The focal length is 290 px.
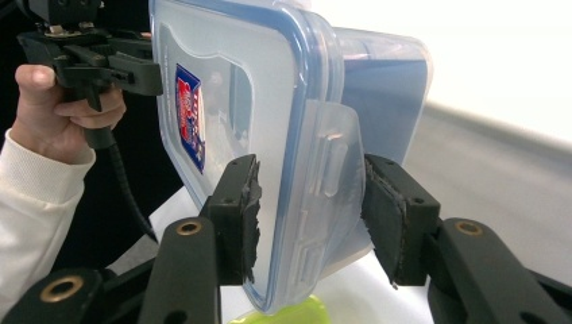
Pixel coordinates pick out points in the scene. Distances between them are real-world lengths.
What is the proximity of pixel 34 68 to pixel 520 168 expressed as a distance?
45.3 centimetres

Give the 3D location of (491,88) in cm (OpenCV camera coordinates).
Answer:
(25.0, -8.9, 35.3)

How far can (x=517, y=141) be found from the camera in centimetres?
31.3

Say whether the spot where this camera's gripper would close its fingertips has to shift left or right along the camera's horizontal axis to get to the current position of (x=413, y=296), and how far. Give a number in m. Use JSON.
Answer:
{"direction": "right", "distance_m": 0.113}

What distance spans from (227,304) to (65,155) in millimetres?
249

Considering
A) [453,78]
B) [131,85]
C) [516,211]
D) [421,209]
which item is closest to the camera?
[421,209]

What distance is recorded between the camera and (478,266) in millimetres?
55

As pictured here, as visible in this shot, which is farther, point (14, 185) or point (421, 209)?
point (14, 185)

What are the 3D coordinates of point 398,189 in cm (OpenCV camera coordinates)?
(2.9, 0.7, 7.5)

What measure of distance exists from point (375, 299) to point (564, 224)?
178mm

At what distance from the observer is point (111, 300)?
55mm

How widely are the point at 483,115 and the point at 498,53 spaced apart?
0.281 feet

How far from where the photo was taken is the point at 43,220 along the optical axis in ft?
1.073

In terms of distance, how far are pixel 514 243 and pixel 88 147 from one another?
1.442 ft

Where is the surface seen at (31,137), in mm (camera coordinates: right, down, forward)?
(-254, -25, 291)

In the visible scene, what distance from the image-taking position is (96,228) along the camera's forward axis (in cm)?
117.3

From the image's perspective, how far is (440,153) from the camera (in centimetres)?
34.7

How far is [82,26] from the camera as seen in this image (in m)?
0.263

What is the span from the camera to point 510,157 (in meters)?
0.307

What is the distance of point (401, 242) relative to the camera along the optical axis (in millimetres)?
72

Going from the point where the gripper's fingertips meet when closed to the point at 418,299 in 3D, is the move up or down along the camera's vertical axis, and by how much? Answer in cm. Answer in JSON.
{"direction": "down", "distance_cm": 12.3}

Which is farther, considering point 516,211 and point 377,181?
point 516,211

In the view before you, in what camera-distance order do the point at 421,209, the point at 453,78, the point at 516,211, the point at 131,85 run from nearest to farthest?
1. the point at 421,209
2. the point at 131,85
3. the point at 516,211
4. the point at 453,78

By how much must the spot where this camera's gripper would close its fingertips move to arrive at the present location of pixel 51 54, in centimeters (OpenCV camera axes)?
(-18.5, -8.7, 10.8)

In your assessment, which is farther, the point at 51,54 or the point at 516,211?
the point at 516,211

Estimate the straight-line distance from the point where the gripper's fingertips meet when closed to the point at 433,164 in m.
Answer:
0.284

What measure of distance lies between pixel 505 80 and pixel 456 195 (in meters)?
0.159
